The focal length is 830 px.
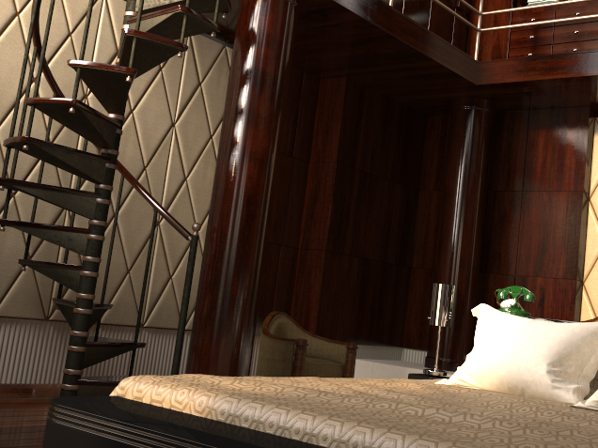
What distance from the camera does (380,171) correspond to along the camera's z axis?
6076 mm

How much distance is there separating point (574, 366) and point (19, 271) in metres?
2.78

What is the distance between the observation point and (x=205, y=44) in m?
5.09

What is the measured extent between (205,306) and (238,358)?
0.29 metres

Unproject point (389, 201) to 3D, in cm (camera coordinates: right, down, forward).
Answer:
(68, -17, 618)

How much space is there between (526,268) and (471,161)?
0.85 m

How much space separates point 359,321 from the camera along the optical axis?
19.5 ft

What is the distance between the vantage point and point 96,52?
14.8 ft

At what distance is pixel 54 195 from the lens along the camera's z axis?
12.6 ft

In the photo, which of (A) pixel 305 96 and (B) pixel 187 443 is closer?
(B) pixel 187 443

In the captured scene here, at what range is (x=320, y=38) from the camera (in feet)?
16.5

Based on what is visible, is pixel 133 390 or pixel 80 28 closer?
pixel 133 390

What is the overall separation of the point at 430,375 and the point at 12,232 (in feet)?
7.02

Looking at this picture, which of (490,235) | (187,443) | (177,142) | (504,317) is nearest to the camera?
(187,443)

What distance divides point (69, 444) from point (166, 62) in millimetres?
3391

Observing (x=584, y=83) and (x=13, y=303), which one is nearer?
(x=13, y=303)

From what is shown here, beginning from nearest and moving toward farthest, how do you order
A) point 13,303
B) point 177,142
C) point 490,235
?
point 13,303
point 177,142
point 490,235

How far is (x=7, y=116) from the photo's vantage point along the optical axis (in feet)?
13.7

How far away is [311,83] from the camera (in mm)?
5834

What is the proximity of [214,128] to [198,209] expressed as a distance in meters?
0.52

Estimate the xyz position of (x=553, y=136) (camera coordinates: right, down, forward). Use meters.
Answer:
(1.81, -0.62, 5.80)

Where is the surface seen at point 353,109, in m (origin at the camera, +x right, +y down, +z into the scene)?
(0.38, -0.81, 5.82)

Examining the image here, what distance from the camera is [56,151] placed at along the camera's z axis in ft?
12.2
